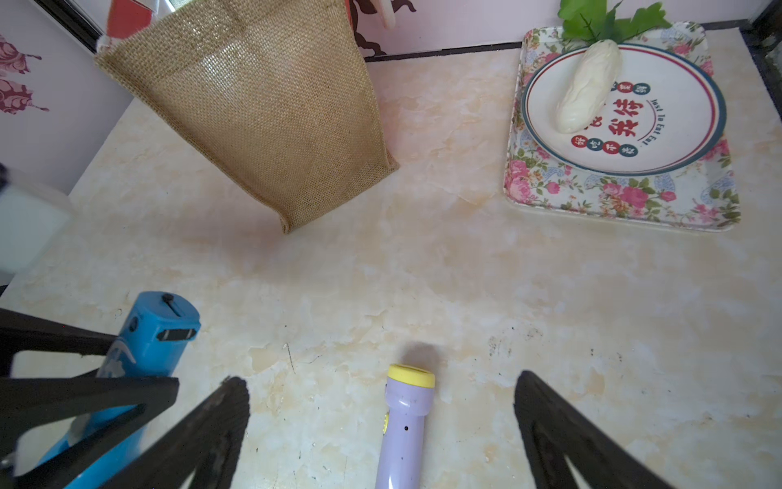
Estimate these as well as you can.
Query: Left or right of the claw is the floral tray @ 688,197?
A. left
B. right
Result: B. right
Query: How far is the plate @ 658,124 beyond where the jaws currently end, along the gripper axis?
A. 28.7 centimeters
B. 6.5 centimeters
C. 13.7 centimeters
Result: A. 28.7 centimeters
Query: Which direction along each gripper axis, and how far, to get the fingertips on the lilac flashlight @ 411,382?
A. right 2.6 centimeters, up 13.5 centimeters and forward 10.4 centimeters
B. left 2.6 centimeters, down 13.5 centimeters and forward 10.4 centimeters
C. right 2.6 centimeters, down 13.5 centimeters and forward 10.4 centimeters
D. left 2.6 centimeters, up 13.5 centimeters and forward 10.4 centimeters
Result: C. right 2.6 centimeters, down 13.5 centimeters and forward 10.4 centimeters
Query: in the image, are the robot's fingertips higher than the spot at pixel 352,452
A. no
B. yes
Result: B. yes
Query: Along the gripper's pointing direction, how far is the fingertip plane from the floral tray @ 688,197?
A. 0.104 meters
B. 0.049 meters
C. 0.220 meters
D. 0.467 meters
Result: C. 0.220 meters
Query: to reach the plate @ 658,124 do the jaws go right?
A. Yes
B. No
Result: A. Yes
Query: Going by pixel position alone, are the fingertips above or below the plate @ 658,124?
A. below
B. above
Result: A. below
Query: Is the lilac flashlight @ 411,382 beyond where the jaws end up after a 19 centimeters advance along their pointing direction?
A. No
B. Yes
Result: A. No
